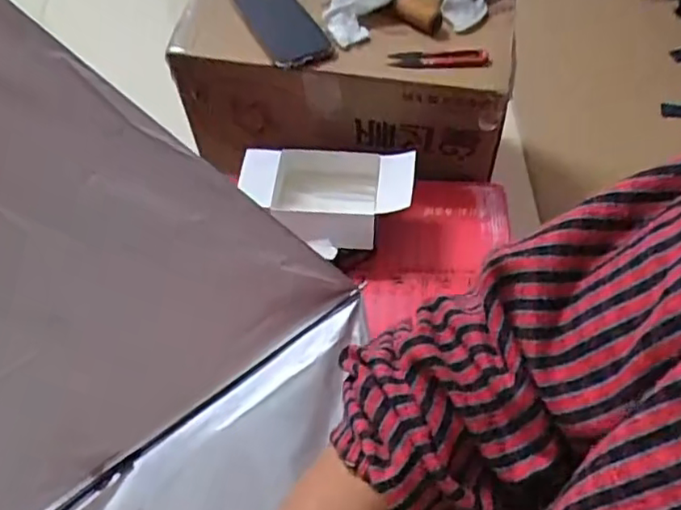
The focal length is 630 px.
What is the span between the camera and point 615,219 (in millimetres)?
281

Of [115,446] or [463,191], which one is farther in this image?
[463,191]

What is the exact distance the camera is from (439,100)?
2.493 feet

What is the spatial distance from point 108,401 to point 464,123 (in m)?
0.547

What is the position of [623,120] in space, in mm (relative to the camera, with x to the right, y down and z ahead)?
(630, -300, 1380)

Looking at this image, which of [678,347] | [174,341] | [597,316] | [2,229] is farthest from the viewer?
[174,341]

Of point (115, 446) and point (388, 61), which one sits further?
point (388, 61)

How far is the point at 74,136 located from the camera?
350 mm

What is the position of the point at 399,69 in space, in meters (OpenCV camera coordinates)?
(0.071, -0.221, 0.749)

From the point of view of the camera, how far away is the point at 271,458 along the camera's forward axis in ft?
1.295

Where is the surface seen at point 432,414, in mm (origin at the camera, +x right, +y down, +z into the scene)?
(44, 75, 293)

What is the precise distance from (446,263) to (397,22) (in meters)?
0.305

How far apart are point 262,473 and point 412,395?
14.5 cm

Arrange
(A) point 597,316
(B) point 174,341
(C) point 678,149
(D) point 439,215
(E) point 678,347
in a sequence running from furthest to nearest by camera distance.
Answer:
(C) point 678,149, (D) point 439,215, (B) point 174,341, (A) point 597,316, (E) point 678,347

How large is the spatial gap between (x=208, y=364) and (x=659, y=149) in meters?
1.353

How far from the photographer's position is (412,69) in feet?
2.463

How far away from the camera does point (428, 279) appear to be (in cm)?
77.3

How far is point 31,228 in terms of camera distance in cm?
35.9

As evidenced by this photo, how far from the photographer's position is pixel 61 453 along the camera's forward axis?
0.375m

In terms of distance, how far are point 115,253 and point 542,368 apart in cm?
24.9

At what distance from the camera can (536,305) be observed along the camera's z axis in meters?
0.273

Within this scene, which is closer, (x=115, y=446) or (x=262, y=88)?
(x=115, y=446)

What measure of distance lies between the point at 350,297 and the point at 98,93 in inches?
7.48
